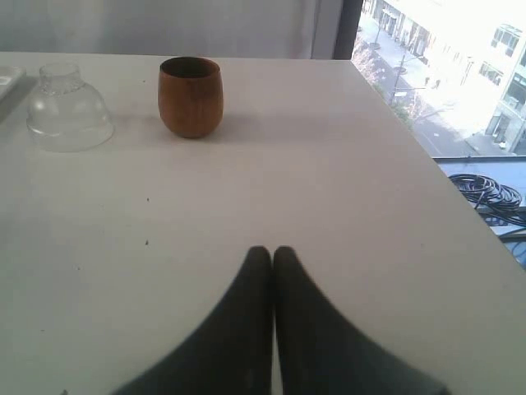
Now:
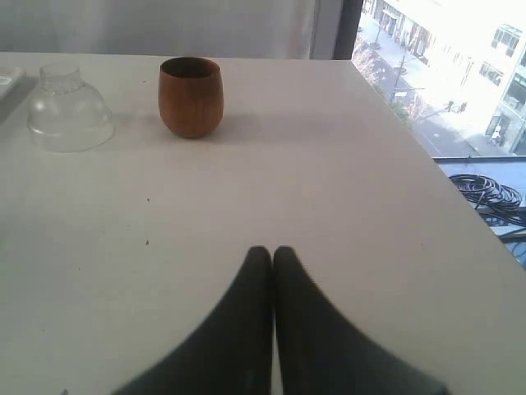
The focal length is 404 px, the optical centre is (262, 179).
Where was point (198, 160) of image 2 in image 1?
[198, 160]
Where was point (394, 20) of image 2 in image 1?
[393, 20]
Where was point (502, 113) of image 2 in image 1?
[502, 112]
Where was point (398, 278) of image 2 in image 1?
[398, 278]
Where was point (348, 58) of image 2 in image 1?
[348, 57]
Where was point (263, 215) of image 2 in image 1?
[263, 215]
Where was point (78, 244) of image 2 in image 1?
[78, 245]
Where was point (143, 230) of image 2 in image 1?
[143, 231]
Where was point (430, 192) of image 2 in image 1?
[430, 193]
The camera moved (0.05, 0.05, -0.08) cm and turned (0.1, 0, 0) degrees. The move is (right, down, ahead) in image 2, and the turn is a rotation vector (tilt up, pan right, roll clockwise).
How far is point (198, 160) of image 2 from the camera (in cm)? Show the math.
Same point in image 1: (198, 160)
Lens distortion: small
With the camera's turn undone = (198, 160) rotated by (-0.1, 0, 0) degrees = (198, 161)
Parallax in y = 161 - 160 = 1 px, too small to triangulate
Depth ≈ 45.9 cm
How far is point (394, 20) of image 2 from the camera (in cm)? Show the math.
Same point in image 1: (393, 20)
Lens distortion: small
With the camera's turn undone = (393, 20) rotated by (-0.1, 0, 0) degrees = (393, 21)
Parallax in x = 393 - 394 = -1 px, too small to triangulate
Depth ≈ 206.7 cm
